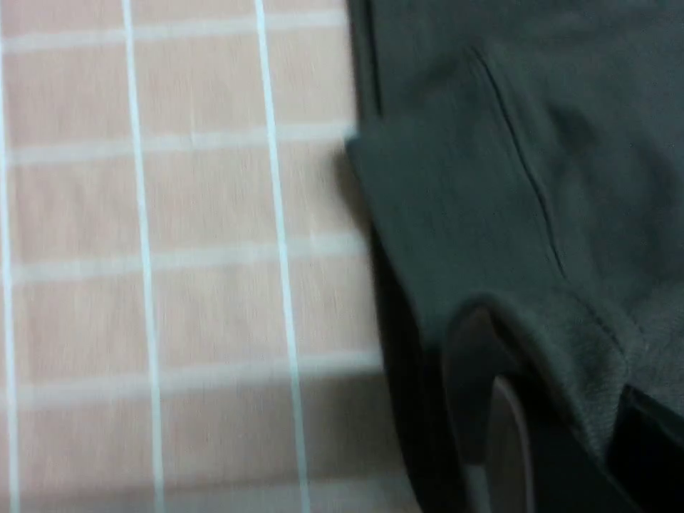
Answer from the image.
what is distance of the spot at x=189, y=355 to the camera
In millimeters, please. -> 232
Estimate depth: the spot at x=62, y=221. In millimeters, please. -> 234
Give the depth of the spot at x=141, y=201 relative to the camera. In millimeters, please. -> 237
How far is the spot at x=339, y=489 from the spot at x=62, y=221 (millimeters)? -> 141
Can you estimate how far the spot at x=189, y=355 is from the spot at x=141, y=201 (millimeters)? -> 60
